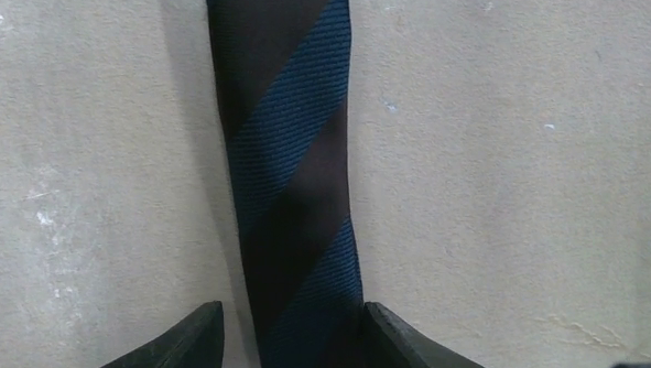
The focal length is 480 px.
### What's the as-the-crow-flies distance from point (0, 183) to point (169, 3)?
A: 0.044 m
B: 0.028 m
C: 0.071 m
C

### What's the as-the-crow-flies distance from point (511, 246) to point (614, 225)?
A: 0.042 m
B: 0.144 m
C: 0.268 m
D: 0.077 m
A

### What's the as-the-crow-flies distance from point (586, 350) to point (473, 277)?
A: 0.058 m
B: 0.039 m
A

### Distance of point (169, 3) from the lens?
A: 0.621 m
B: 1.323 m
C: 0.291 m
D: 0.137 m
D

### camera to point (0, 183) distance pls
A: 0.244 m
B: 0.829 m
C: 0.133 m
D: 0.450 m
C

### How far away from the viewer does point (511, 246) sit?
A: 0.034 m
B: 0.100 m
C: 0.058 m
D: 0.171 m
D

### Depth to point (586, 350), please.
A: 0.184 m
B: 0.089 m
A

